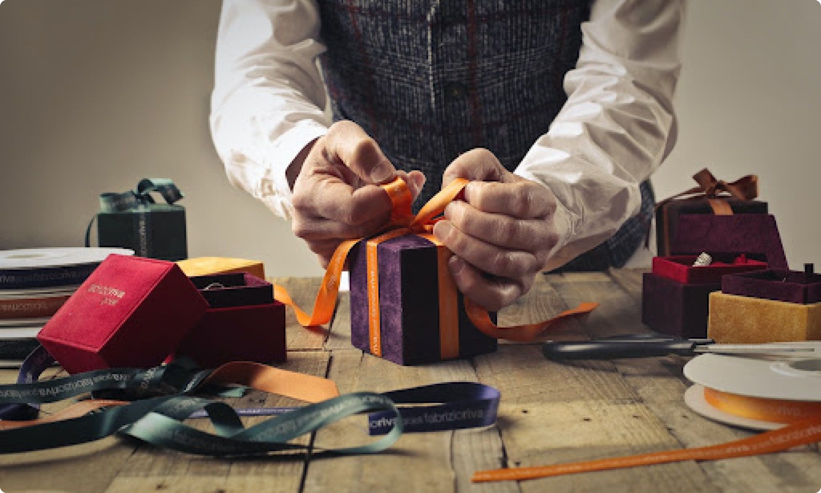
Operator: At what distance from the camera does the red velvet jewelry box at pixel (x=124, y=315) appear?
Robot: It's roughly 1.040 meters from the lens.
Operator: closer to camera: pixel (x=395, y=25) or pixel (x=487, y=308)?
Robot: Pixel (x=487, y=308) is nearer the lens.
Operator: From the viewpoint of this shot, is the orange satin ribbon at pixel (x=446, y=286) under 0.47 meters away? Answer yes or no.
Robot: no
